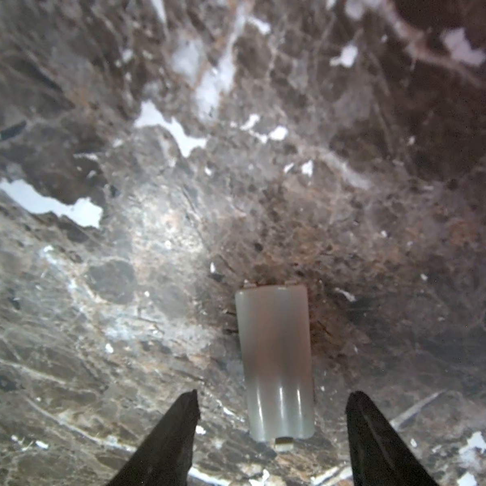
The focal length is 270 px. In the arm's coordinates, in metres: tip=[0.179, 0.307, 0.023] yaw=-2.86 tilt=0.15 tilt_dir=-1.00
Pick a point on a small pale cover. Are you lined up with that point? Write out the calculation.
Small pale cover: pixel (276, 361)
Going straight down, the gripper lands at: (268, 388)
Gap right in the picture: about 0.003 m
Gap up in the picture: about 0.011 m
Picture right, in the arm's axes = (cos(yaw), sin(yaw)) = (cos(-2.86), sin(-2.86)) = (-0.961, -0.278)
Picture up, in the arm's axes = (-sin(yaw), cos(yaw)) = (0.278, -0.961)
Move = gap right * picture right + gap up * picture up = 0.003 * (-0.961, -0.278) + 0.011 * (0.278, -0.961) = (0.000, -0.011) m
Goal = tip + move = (0.179, 0.307) + (0.000, -0.011) = (0.179, 0.296) m
Length of the move = sqrt(0.000^2 + (-0.011)^2) = 0.011 m
Lined up (within 0.02 m)? 0.011 < 0.02, so yes
